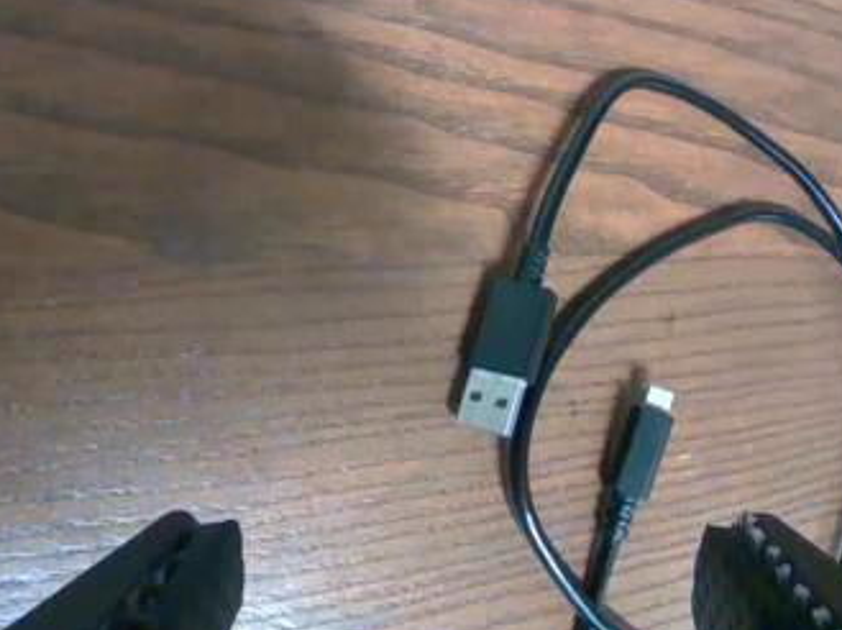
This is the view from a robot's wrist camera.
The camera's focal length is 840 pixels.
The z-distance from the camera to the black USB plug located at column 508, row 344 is 18.1 cm.
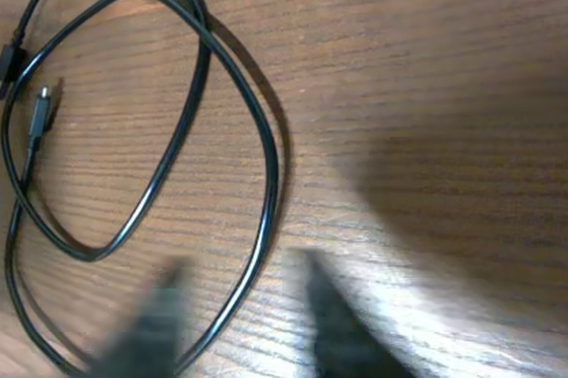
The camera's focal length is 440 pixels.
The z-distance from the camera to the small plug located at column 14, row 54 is 24.8 cm.
